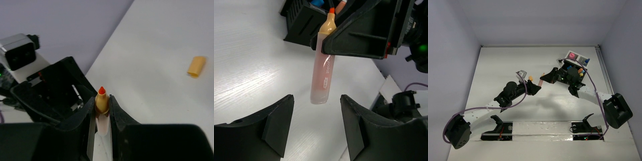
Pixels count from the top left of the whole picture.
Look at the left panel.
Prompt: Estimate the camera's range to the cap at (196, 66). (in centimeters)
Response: ~27.5 centimeters

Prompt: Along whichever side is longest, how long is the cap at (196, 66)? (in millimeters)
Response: ~48 millimeters

